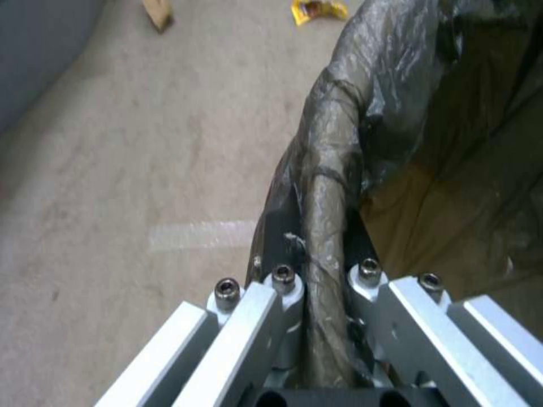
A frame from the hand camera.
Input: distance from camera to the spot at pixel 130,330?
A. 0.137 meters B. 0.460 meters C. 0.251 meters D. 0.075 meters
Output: B
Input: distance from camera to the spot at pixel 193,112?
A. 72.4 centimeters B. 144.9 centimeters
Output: A
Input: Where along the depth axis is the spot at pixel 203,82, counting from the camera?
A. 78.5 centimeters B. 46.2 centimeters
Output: A
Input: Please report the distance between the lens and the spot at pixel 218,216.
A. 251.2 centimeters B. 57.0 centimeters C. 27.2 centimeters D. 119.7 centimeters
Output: B
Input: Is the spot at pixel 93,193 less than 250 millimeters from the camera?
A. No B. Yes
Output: A
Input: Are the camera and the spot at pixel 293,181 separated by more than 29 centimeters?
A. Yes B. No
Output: B
